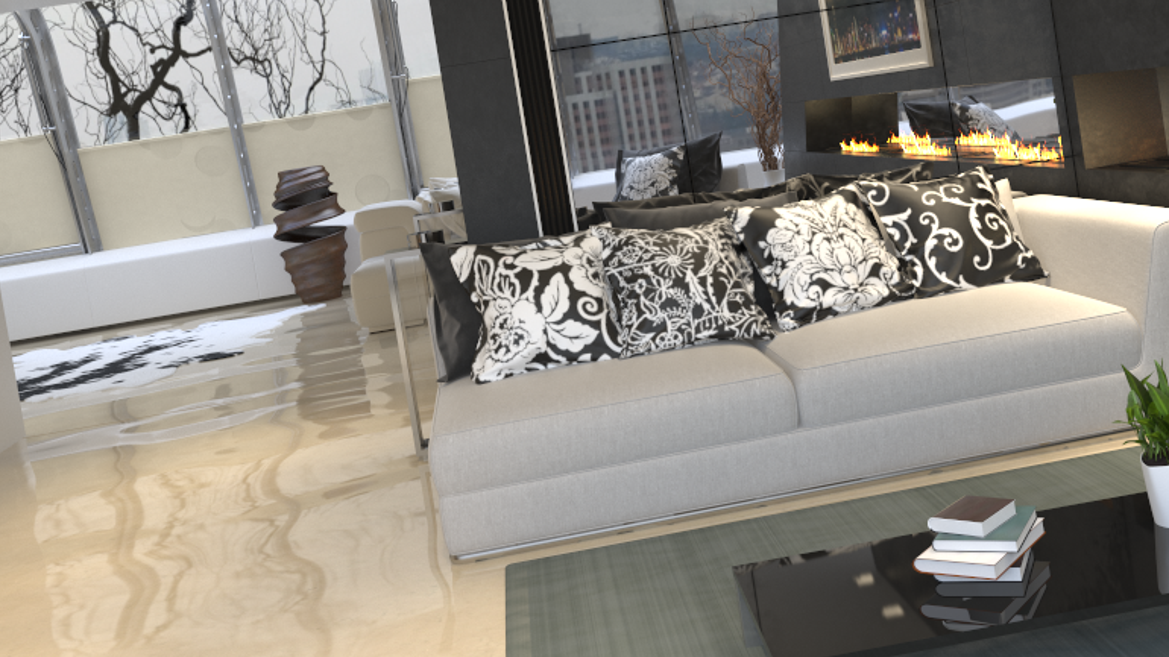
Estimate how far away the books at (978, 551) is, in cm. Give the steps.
Edge pixels: (917, 570), (1043, 529)
Physical size ≈ 29.2 cm
Size in the image = √((1043 - 917)² + (570 - 529)²) = 133 px
Focal length ≈ 1350 px
Distance = focal length × physical size / size in the image = 1350 × 29.2 / 133 = 296.4 cm
